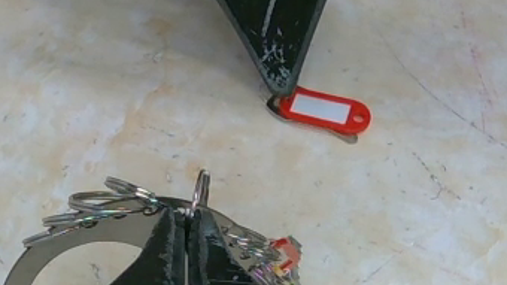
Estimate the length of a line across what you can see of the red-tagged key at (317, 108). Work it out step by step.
Real span ≈ 4.7 cm
Edges: (282, 98), (368, 123)
Span in the image = √((368 − 282)² + (123 − 98)²) = 90 px
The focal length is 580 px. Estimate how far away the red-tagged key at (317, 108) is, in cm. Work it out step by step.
Depth = focal length × real span ÷ span in the image = 580 × 4.7 ÷ 90 = 30.3 cm
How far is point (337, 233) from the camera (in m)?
0.276
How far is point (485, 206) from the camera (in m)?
0.273
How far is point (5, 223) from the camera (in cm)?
30.4
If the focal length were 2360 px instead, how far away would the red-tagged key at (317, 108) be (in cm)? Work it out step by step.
Depth = focal length × real span ÷ span in the image = 2360 × 4.7 ÷ 90 = 123.2 cm
